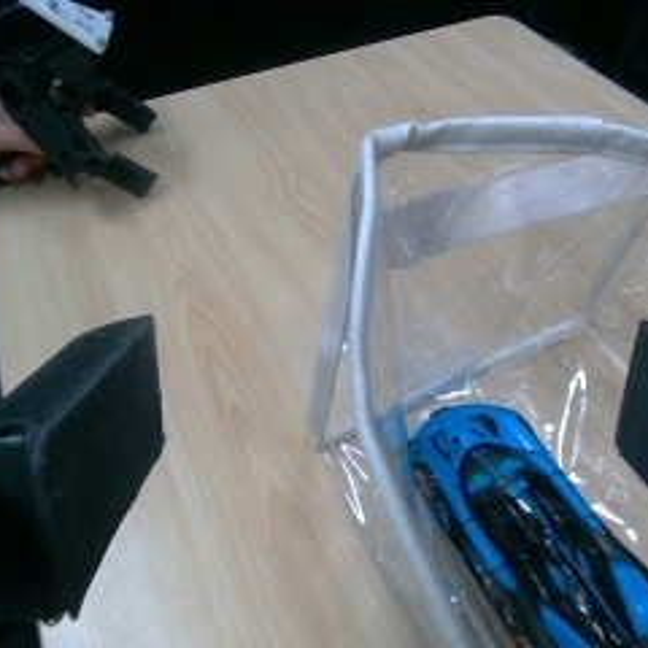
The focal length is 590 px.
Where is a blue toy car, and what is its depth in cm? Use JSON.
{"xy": [576, 595], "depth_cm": 25.6}
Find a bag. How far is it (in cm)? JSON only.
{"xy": [441, 298], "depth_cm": 40.7}
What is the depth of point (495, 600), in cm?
27.4
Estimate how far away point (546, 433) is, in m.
0.341
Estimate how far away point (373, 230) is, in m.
0.146
